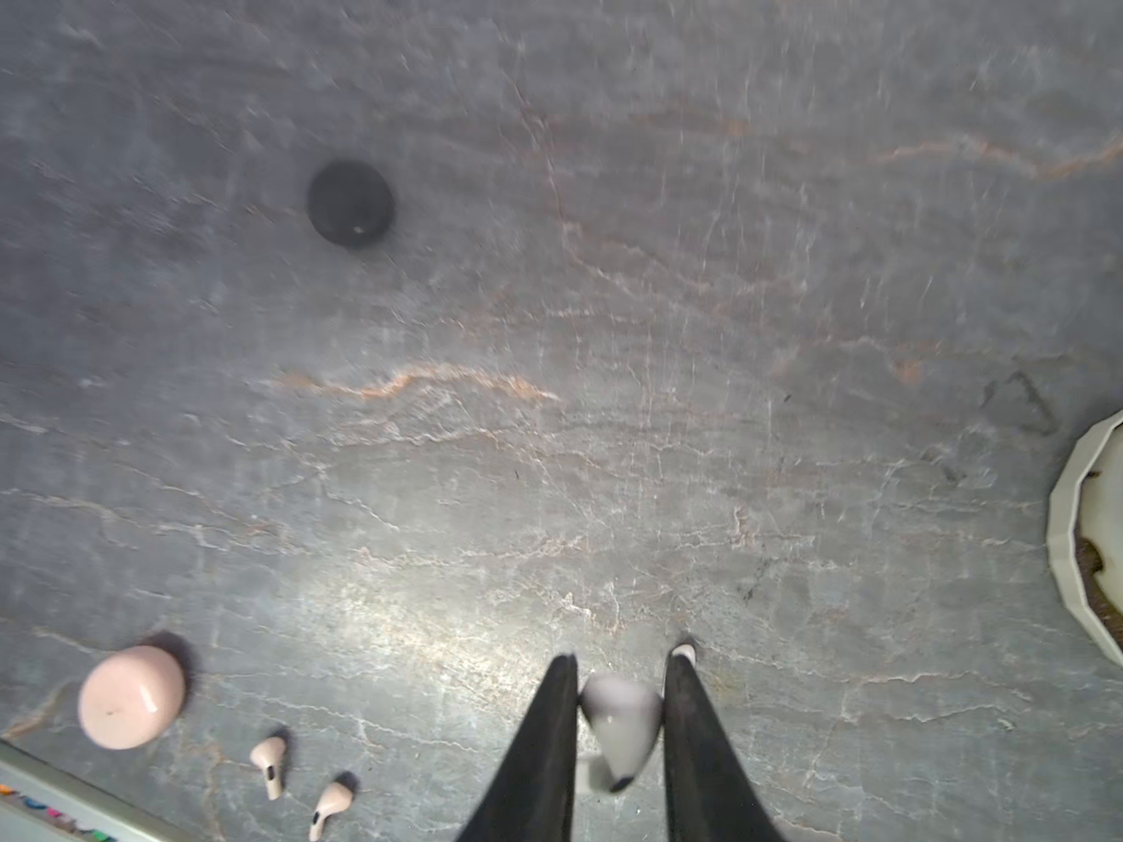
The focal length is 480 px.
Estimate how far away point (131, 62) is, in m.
0.314
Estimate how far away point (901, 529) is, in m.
0.290
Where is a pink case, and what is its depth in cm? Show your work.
Pixel: (132, 696)
Opposite edges: (106, 659), (158, 736)
Size in pixels = sqrt((158 - 106)^2 + (736 - 659)^2) = 93 px
Real size: about 4.9 cm
Distance from the camera = focal length * real size / size in pixels = 480 * 4.9 / 93 = 25.3 cm
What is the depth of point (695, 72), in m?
0.315
